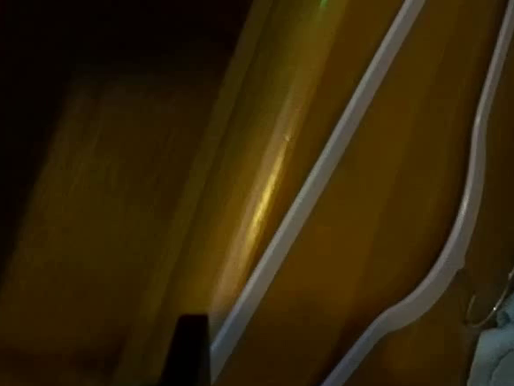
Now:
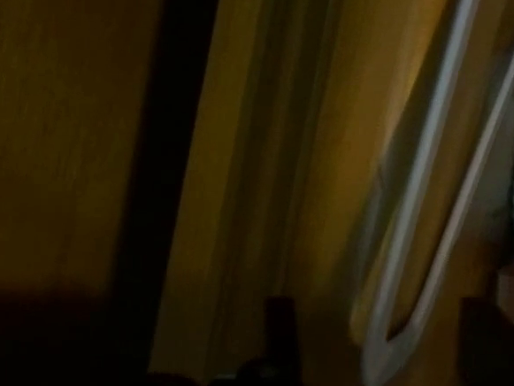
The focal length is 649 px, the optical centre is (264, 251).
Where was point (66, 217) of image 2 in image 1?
[86, 359]
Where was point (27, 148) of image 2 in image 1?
[58, 306]
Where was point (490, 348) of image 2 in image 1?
on the gripper
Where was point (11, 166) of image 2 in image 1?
[41, 320]
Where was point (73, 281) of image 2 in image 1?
out of view
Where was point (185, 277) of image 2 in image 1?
out of view
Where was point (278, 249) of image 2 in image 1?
out of view
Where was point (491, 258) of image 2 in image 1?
out of view
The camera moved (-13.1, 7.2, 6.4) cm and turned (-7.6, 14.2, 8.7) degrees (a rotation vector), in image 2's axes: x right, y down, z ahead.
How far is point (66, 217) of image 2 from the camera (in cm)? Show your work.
Same point in image 1: (86, 359)
Lens distortion: small
With the camera's turn undone = (86, 359) rotated by (7.6, -14.2, -8.7) degrees = (-84, 319)
Disparity in x = -84 - 66 = -150 px
Pixels from centre = -84 - 264 = -348 px
Depth = (focal length · move right - pixels from centre · move ahead) / disparity = (649 · (-13.1) - (-348) · 6.4) / (-150) = (-8501.9 - (-2227.2)) / (-150) = -6274.7 / (-150) = 41.8 cm
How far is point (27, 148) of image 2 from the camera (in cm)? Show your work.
Same point in image 1: (58, 306)
Lens distortion: small
With the camera's turn undone = (58, 306) rotated by (7.6, -14.2, -8.7) degrees = (-130, 268)
Disparity in x = -130 - 27 = -157 px
Pixels from centre = -130 - 264 = -394 px
Depth = (focal length · move right - pixels from centre · move ahead) / disparity = (649 · (-13.1) - (-394) · 6.4) / (-157) = (-8501.9 - (-2521.6)) / (-157) = -5980.3 / (-157) = 38.1 cm
